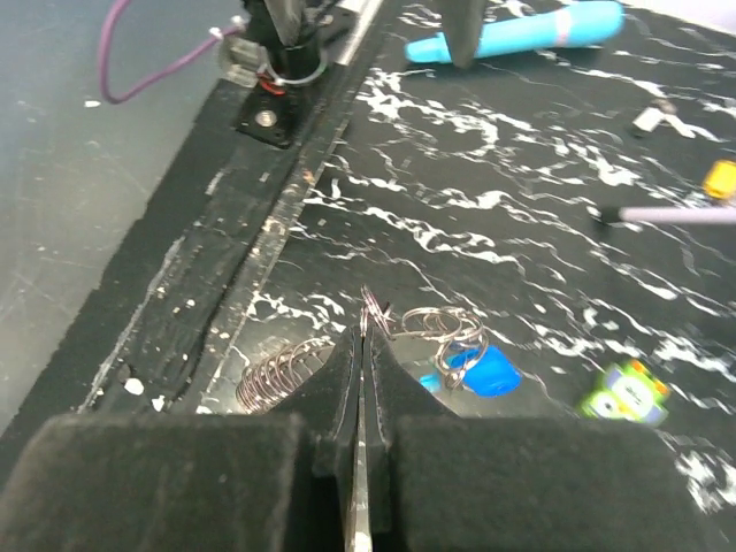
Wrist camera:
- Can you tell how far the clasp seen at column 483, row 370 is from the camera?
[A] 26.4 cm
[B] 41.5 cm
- B
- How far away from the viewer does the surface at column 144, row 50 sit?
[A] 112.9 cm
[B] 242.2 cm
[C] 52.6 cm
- C
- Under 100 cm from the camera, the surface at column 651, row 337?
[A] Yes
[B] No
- A
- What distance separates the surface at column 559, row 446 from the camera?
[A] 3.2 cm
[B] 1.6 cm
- A
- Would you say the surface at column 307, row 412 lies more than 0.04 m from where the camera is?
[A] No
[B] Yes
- B
